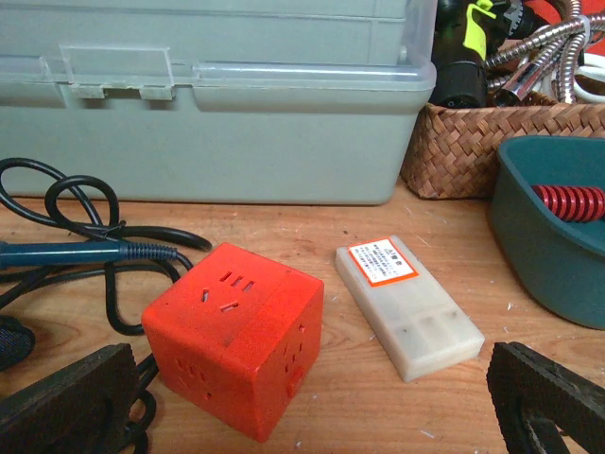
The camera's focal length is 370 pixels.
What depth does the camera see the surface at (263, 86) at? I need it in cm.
24.6
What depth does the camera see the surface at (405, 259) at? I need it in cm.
24.7
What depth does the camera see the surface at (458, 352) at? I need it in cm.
19.6
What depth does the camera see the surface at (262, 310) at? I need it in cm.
15.6
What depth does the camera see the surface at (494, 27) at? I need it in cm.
36.5
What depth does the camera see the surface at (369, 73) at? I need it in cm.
24.6
